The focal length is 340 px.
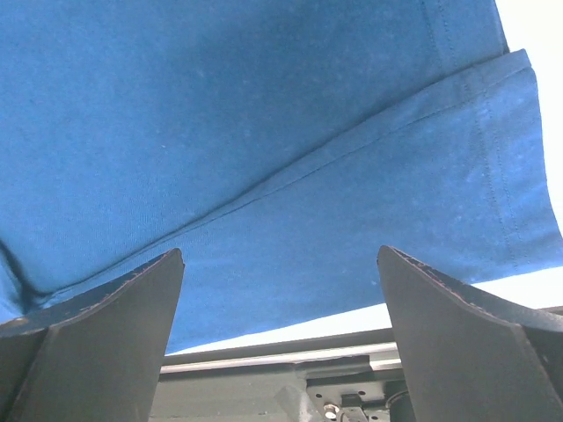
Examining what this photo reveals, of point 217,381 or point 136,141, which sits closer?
point 136,141

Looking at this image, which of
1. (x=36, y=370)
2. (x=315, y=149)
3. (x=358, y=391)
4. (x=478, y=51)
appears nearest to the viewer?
(x=36, y=370)

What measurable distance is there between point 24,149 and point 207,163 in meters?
0.128

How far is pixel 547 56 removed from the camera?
0.490ft

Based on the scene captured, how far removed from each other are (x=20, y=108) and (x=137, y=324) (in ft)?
0.610

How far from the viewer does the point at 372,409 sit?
31.7 centimetres

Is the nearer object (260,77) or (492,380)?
(492,380)

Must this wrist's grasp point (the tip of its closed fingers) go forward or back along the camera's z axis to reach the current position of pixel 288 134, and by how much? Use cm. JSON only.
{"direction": "forward", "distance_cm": 3.8}

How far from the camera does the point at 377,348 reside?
283 millimetres

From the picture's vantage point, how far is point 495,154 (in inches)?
6.78

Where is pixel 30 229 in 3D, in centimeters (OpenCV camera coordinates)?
(-19.8, 1.1, 26.7)

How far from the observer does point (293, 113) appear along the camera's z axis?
18.0 cm

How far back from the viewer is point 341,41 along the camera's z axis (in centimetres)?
15.8

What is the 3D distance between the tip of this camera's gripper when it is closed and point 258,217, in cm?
7.3

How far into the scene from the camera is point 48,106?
0.204 m

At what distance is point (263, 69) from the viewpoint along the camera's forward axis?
6.73 inches

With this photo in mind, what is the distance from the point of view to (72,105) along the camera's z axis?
201mm

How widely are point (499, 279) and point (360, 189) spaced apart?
0.347 ft

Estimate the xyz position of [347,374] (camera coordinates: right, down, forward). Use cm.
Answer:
(5.7, 14.0, 30.1)

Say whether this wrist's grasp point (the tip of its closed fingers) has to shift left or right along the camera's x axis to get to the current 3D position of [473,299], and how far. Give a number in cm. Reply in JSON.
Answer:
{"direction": "right", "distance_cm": 5.0}

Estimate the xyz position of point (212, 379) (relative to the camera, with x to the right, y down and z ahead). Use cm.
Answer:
(-7.1, 16.6, 34.5)

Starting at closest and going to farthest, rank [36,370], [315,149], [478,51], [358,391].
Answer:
[36,370]
[478,51]
[315,149]
[358,391]

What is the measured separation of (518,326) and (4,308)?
1.336 ft

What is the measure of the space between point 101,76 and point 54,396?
0.174 meters

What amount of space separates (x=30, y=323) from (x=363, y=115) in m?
0.159

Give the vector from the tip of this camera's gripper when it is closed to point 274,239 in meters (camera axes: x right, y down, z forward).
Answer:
(-0.004, -0.002, 0.078)
